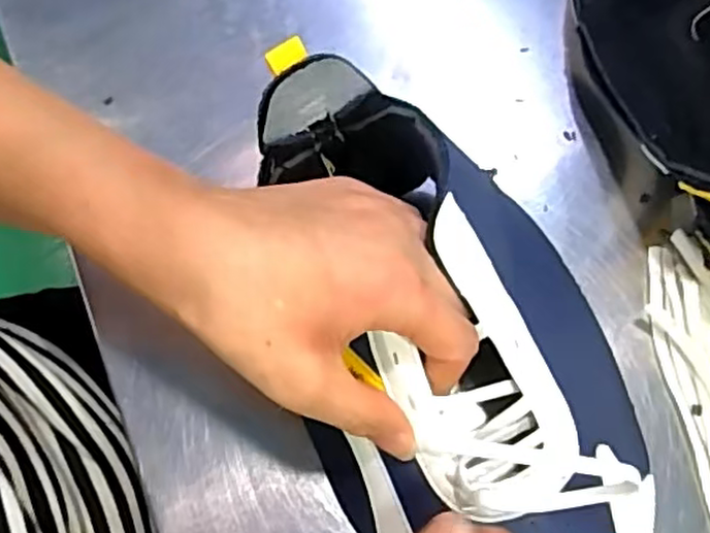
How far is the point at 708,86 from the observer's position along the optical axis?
1.199 ft

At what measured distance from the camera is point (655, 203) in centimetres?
38.2

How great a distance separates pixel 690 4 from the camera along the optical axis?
1.285 feet

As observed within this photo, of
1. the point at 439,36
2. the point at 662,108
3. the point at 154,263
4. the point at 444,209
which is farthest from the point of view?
the point at 439,36

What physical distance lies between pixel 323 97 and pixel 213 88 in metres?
0.120

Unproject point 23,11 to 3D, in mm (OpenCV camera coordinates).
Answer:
(-189, -145, 422)

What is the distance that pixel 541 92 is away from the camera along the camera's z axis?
0.397m

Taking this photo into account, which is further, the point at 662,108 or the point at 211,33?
the point at 211,33

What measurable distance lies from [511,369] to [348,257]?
0.283 ft

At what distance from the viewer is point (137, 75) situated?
0.405 meters

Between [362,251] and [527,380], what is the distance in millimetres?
90

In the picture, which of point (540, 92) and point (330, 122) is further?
point (540, 92)

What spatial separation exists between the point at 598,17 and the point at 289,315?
0.270 meters

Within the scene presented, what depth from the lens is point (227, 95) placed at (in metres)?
0.402

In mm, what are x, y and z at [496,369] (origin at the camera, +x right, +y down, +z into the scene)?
(56, 41, 281)

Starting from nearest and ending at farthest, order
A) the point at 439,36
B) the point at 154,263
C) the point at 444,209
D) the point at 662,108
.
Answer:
1. the point at 154,263
2. the point at 444,209
3. the point at 662,108
4. the point at 439,36

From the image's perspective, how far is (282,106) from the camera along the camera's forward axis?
299 millimetres

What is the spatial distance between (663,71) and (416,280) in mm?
220

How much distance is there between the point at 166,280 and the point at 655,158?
230 mm

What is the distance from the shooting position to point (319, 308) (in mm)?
238

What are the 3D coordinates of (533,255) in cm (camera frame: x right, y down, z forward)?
(8.3, -0.5, 33.4)

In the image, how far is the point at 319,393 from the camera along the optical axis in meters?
0.242

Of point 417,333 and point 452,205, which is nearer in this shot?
point 417,333
